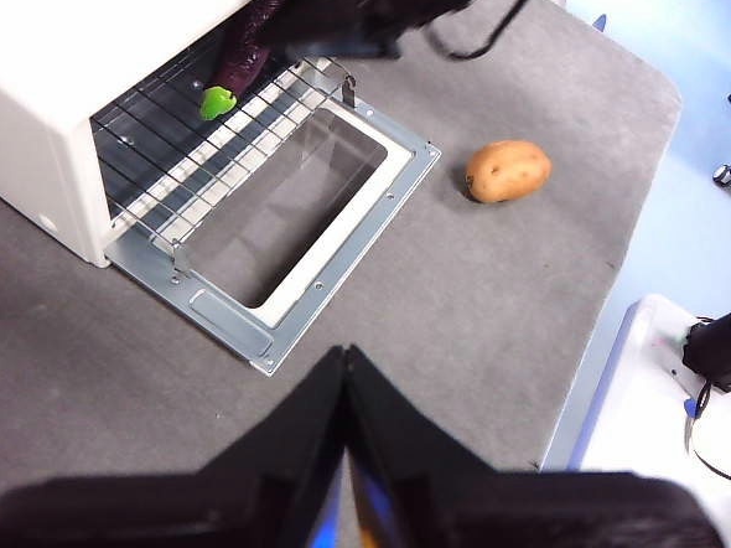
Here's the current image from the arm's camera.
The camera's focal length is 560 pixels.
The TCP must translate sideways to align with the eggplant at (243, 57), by 85mm to the left.
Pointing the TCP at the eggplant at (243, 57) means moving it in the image up.
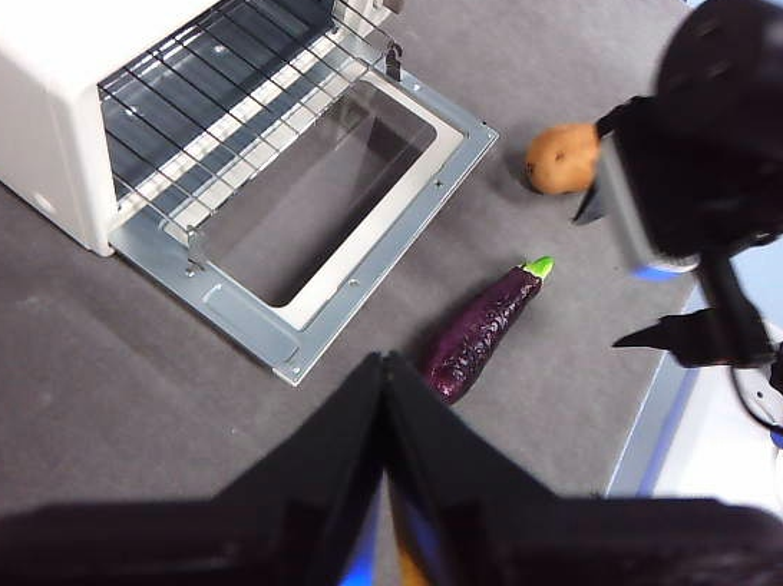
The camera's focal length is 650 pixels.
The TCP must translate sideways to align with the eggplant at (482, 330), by 75mm to the right.
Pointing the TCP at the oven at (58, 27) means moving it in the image up.
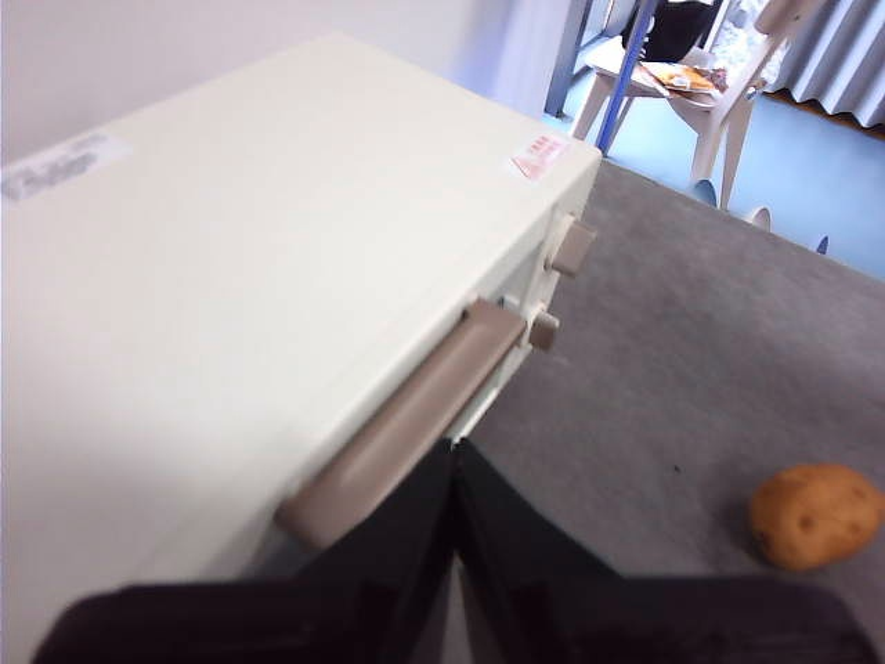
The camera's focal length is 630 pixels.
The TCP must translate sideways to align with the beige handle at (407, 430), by 18mm to the left.
